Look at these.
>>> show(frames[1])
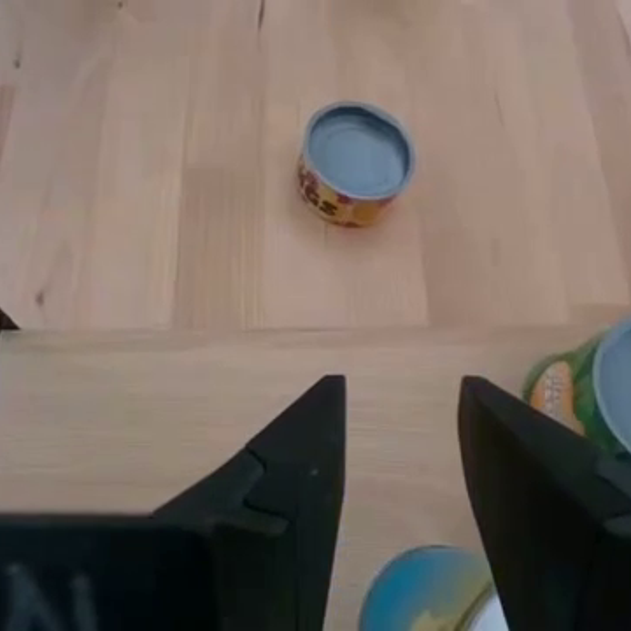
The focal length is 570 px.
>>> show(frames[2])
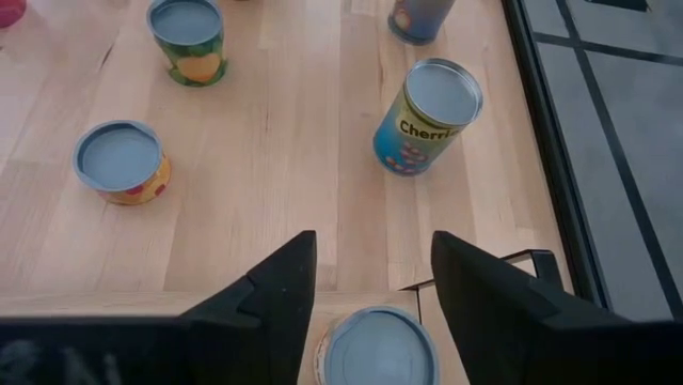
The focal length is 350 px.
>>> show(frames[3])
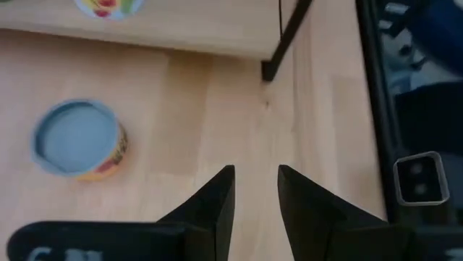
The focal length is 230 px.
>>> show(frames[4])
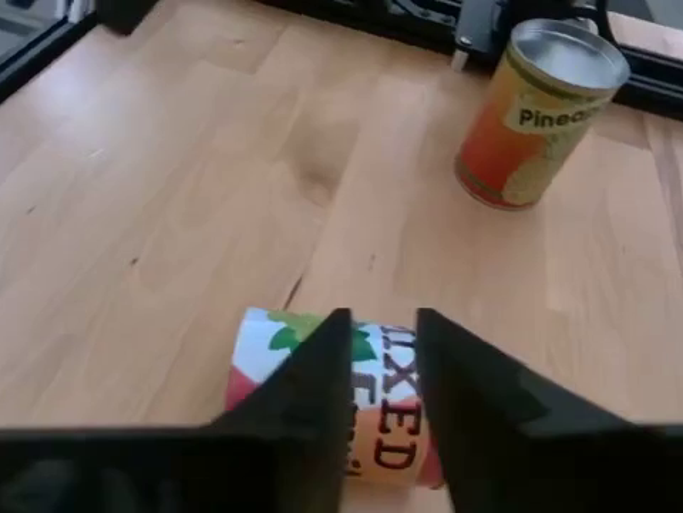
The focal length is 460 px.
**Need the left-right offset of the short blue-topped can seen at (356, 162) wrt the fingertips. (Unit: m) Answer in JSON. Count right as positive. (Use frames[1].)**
{"right_m": -0.007}

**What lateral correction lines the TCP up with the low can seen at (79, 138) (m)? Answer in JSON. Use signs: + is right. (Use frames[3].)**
{"right_m": -0.137}

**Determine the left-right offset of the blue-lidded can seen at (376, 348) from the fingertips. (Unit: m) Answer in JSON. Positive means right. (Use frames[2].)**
{"right_m": 0.008}

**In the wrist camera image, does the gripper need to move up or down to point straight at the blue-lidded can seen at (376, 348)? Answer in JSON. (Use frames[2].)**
{"answer": "down"}

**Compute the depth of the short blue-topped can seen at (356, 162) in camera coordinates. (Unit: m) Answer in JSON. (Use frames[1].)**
{"answer_m": 0.320}

